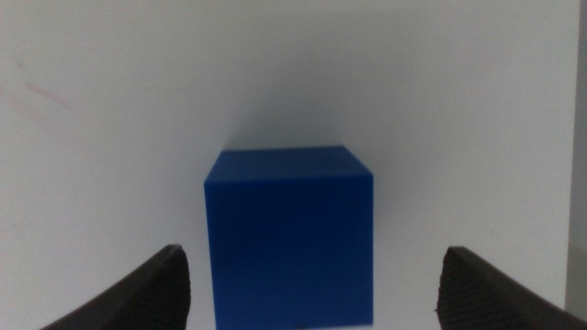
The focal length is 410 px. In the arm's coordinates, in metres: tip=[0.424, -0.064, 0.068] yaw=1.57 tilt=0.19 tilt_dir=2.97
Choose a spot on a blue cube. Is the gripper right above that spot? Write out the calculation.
Blue cube: at (290, 195)
Where the gripper would land: (312, 254)
Gap right in the picture ≈ -0.008 m
Gap up in the picture ≈ 0.020 m
Picture right, in the arm's axes = (cos(yaw), sin(yaw)) = (cos(1.57), sin(1.57)) = (0.001, 1.000)
Picture up, in the arm's axes = (-sin(yaw), cos(yaw)) = (-1.000, 0.001)
Move = gap right · picture right + gap up · picture up = -0.008 · (0.001, 1.000) + 0.020 · (-1.000, 0.001) = (-0.020, -0.008) m
Target = tip + move = (0.424, -0.064) + (-0.020, -0.008) = (0.404, -0.072) m
Distance to move = √((-0.020)² + (-0.008)²) = 0.022 m
Lined up (within 0.02 m)? 0.022 ≥ 0.02, so no
